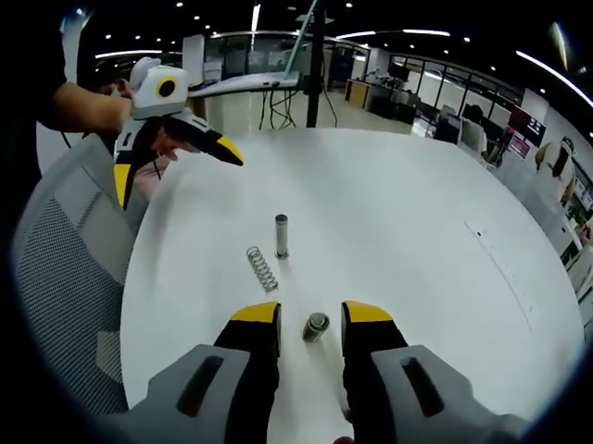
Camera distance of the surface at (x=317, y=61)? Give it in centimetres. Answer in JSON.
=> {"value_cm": 47}
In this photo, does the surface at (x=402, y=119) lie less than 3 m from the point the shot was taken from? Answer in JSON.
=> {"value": false}
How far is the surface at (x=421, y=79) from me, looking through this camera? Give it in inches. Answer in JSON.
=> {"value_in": 143}
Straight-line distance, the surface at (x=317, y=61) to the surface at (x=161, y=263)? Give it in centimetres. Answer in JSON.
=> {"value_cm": 66}
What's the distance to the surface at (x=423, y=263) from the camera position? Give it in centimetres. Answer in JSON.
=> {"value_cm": 23}
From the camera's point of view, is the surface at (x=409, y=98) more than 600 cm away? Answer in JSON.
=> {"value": false}
